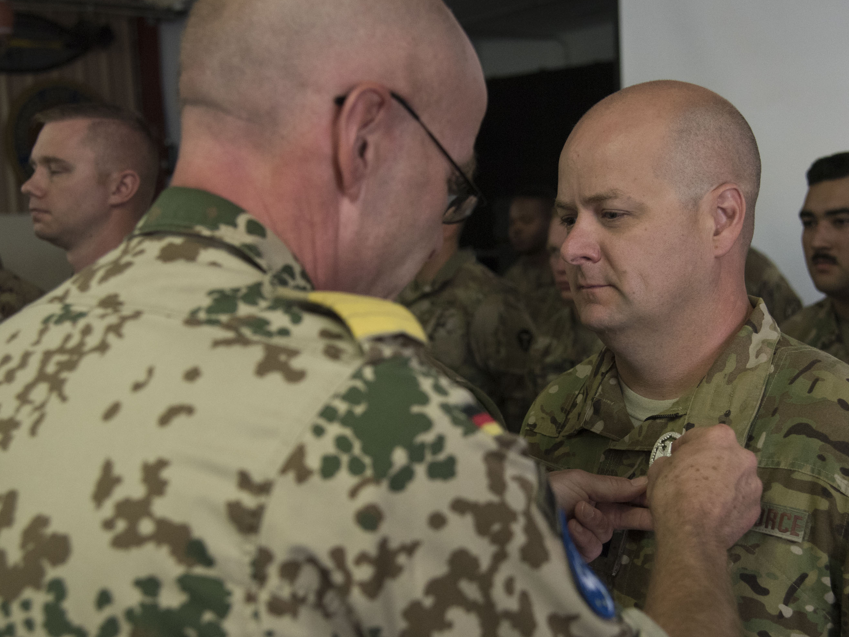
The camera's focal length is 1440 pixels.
Estimate the camera's range to the eyeglasses seen at (455, 188). Measure in centimetres. Number only.
Answer:
100.8
How much is the distance from the eyeglasses seen at (455, 188) to the uniform collar seen at (689, 410)? Measure in centimetres. Number only.
Answer:
37.6
